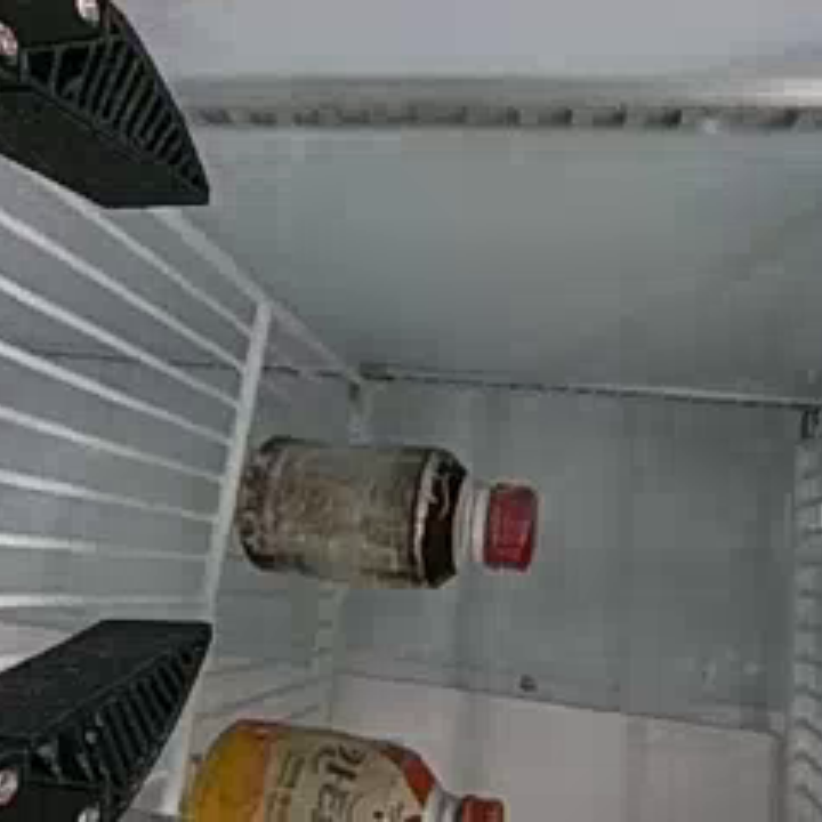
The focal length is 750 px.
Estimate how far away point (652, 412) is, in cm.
47.8
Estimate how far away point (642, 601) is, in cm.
45.9
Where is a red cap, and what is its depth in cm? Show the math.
Position in the image: (512, 518)
Endpoints: (508, 566), (515, 487)
Span in the image = √((515 − 508)² + (566 − 487)²) = 79 px
True span ≈ 3.4 cm
Distance = focal length × true span ÷ span in the image = 750 × 3.4 ÷ 79 = 32.3 cm
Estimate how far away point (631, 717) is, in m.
0.431
